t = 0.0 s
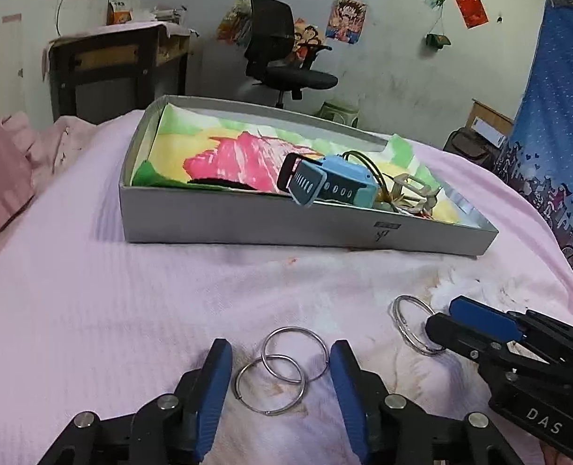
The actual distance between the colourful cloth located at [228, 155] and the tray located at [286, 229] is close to 14 cm.
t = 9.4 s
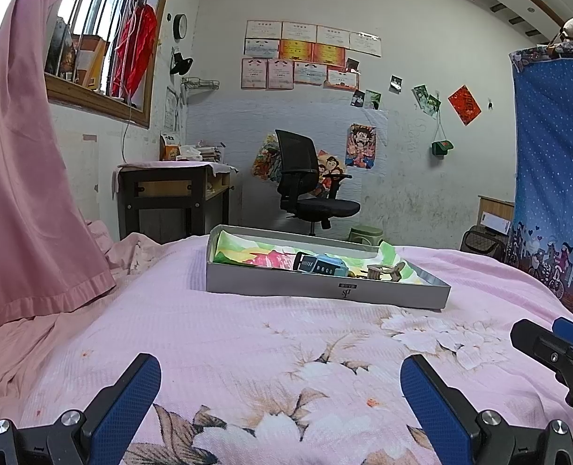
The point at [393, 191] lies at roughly 238 cm from the camera.
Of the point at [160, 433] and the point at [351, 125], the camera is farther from the point at [351, 125].
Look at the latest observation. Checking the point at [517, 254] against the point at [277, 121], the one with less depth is the point at [517, 254].
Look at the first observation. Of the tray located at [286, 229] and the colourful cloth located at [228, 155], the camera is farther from the colourful cloth.
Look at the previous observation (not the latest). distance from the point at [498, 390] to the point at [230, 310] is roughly 13 cm
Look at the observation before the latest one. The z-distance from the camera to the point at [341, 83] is 198 cm.
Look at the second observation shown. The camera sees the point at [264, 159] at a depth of 224 cm.
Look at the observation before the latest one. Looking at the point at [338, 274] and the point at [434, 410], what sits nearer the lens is the point at [434, 410].
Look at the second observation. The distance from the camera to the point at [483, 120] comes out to 229 cm.
